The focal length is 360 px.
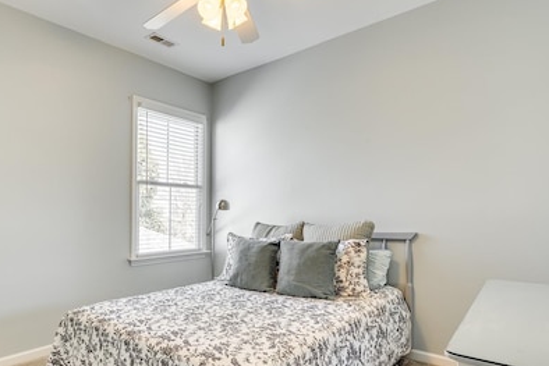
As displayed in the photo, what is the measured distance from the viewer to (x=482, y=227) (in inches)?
107

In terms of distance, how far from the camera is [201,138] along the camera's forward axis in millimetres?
4107

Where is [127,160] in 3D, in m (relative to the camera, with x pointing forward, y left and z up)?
(3.25, 1.41, 0.21)

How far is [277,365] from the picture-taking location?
4.53 ft

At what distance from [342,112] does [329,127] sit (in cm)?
16

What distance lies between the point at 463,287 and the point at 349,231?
0.86 metres

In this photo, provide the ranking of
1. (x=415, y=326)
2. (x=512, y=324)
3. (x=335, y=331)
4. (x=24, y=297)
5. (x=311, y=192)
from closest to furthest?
(x=512, y=324) < (x=335, y=331) < (x=24, y=297) < (x=415, y=326) < (x=311, y=192)

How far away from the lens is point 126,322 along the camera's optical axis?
1729mm

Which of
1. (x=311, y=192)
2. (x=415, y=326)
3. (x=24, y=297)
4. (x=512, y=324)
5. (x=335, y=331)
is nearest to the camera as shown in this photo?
(x=512, y=324)

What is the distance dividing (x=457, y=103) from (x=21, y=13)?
3.31 meters

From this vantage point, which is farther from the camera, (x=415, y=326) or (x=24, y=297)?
(x=415, y=326)

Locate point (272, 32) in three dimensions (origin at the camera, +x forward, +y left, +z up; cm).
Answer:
(324, 6, 127)

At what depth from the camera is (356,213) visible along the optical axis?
3223mm

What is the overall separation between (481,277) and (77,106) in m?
3.36

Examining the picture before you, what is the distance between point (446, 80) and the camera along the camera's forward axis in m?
2.96

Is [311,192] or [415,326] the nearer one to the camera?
[415,326]

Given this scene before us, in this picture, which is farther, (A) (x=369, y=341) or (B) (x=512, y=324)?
(A) (x=369, y=341)

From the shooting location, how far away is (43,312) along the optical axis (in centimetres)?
251

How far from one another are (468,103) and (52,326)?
11.7 ft

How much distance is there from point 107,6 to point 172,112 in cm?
125

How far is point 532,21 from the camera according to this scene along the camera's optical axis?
8.88ft

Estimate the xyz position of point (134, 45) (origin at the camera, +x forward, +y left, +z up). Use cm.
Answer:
(326, 131, 126)

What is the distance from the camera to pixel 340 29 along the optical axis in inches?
130
